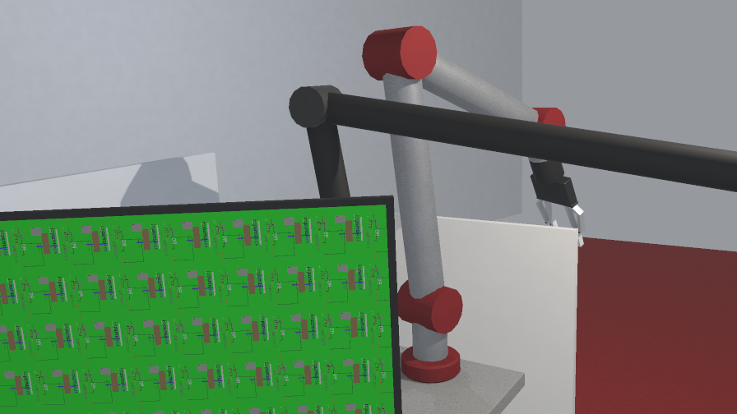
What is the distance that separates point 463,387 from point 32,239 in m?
0.815

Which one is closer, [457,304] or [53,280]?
[53,280]

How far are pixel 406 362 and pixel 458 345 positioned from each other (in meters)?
0.468

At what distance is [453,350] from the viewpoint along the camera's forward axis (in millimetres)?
1316

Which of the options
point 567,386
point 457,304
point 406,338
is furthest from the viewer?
point 406,338

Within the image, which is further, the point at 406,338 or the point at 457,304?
the point at 406,338

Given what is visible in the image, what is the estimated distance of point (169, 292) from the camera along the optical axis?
28.83 inches

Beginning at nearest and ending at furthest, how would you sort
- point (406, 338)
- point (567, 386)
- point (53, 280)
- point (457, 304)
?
point (53, 280)
point (457, 304)
point (567, 386)
point (406, 338)

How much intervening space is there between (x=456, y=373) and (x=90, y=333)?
0.743m

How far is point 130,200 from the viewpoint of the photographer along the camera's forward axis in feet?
4.788

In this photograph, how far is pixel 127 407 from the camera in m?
0.761

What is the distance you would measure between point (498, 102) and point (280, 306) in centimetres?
74.2

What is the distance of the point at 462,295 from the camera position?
1.673m

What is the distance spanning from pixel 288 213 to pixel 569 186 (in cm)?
93.8

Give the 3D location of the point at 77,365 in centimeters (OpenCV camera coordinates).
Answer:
(-33.7, 18.4, 75.1)

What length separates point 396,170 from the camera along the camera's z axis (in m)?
1.194

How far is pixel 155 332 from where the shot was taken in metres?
0.742

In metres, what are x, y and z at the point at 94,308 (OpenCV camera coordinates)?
(-0.312, 0.116, 0.737)

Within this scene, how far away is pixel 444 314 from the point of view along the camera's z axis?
124.1cm

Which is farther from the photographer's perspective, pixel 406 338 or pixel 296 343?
pixel 406 338

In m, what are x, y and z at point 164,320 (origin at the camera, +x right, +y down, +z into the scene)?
(-0.232, 0.130, 0.739)

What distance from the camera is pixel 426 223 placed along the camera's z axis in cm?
120.2

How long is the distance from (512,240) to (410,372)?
0.470m
